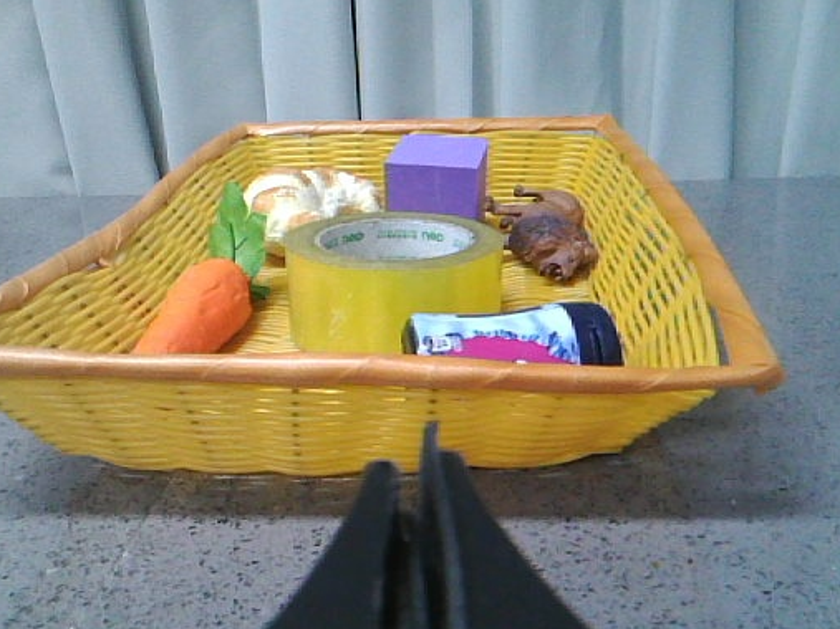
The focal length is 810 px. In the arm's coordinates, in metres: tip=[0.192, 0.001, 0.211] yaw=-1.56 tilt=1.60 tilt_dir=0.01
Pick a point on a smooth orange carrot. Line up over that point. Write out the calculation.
Smooth orange carrot: pixel (204, 308)
Going straight down, the gripper lands: below the picture
Error right in the picture: about -0.105 m
Error up in the picture: about 0.268 m
Picture right, in the arm's axes = (cos(yaw), sin(yaw)) = (cos(-1.56), sin(-1.56)) = (0.011, -1.000)
Picture up, in the arm's axes = (-sin(yaw), cos(yaw)) = (1.000, 0.011)
Move = error right * picture right + error up * picture up = -0.105 * (0.011, -1.000) + 0.268 * (1.000, 0.011) = (0.267, 0.108) m
Target = tip + move = (0.192, 0.001) + (0.267, 0.108) = (0.459, 0.109) m
Length of the move = sqrt(0.267^2 + 0.108^2) = 0.288 m
Already lined up (within 0.02 m)? 0.288 >= 0.02, so no
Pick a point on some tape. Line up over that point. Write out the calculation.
Tape: pixel (363, 270)
Going straight down, the gripper lands: below the picture
Error right in the picture: about -0.025 m
Error up in the picture: about 0.249 m
Picture right, in the arm's axes = (cos(yaw), sin(yaw)) = (cos(-1.56), sin(-1.56)) = (0.011, -1.000)
Picture up, in the arm's axes = (-sin(yaw), cos(yaw)) = (1.000, 0.011)
Move = error right * picture right + error up * picture up = -0.025 * (0.011, -1.000) + 0.249 * (1.000, 0.011) = (0.249, 0.028) m
Target = tip + move = (0.192, 0.001) + (0.249, 0.028) = (0.441, 0.029) m
Length of the move = sqrt(0.249^2 + 0.028^2) = 0.251 m
Already lined up (within 0.02 m)? 0.251 >= 0.02, so no
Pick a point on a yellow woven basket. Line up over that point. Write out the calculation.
Yellow woven basket: pixel (375, 414)
Going straight down, the gripper lands: below the picture
Error right in the picture: about -0.017 m
Error up in the picture: about 0.143 m
Picture right, in the arm's axes = (cos(yaw), sin(yaw)) = (cos(-1.56), sin(-1.56)) = (0.011, -1.000)
Picture up, in the arm's axes = (-sin(yaw), cos(yaw)) = (1.000, 0.011)
Move = error right * picture right + error up * picture up = -0.017 * (0.011, -1.000) + 0.143 * (1.000, 0.011) = (0.143, 0.019) m
Target = tip + move = (0.192, 0.001) + (0.143, 0.019) = (0.335, 0.020) m
Length of the move = sqrt(0.143^2 + 0.019^2) = 0.144 m
Already lined up (within 0.02 m)? 0.144 >= 0.02, so no
